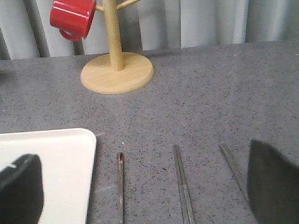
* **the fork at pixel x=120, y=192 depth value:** 41.1 centimeters
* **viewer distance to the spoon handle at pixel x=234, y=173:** 42.5 centimeters
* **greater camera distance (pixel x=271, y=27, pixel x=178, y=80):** Pixel x=271, y=27
